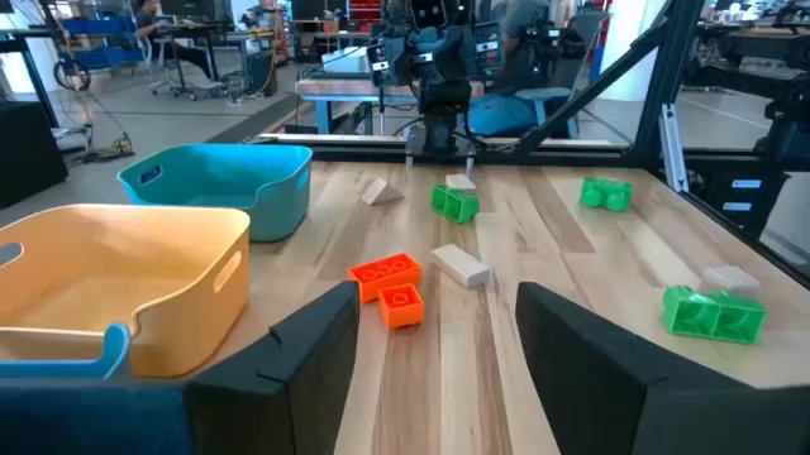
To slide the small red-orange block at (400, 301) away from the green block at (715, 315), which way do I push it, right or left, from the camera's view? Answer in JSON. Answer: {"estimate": "left"}
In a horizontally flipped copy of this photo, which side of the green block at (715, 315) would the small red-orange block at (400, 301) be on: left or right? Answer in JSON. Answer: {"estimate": "right"}
